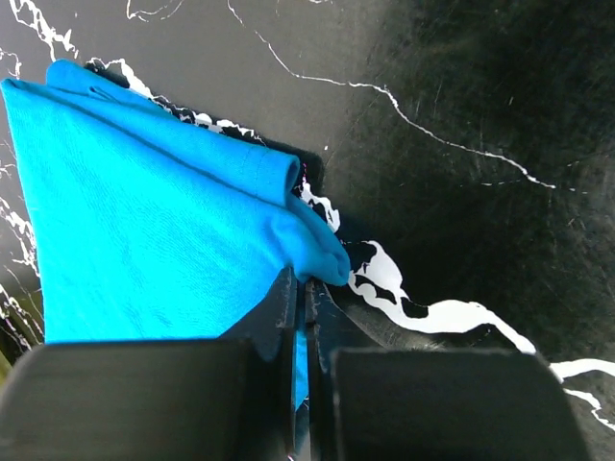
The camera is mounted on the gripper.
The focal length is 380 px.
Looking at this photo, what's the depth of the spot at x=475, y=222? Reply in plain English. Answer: Measured from the camera, the spot at x=475, y=222 is 11.2 cm away.
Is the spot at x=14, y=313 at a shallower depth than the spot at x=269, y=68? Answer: nope
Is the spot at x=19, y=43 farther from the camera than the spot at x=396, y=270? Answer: yep
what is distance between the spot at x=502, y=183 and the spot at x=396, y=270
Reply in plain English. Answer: The distance separating the spot at x=502, y=183 and the spot at x=396, y=270 is roughly 4.4 cm.
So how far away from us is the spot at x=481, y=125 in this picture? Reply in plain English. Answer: In this image, the depth of the spot at x=481, y=125 is roughly 10.4 cm.
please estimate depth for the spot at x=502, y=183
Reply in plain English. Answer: The spot at x=502, y=183 has a depth from the camera of 10.5 cm.
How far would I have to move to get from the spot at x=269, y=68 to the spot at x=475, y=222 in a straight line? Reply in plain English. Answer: From the spot at x=269, y=68 to the spot at x=475, y=222 it is 9.2 cm.
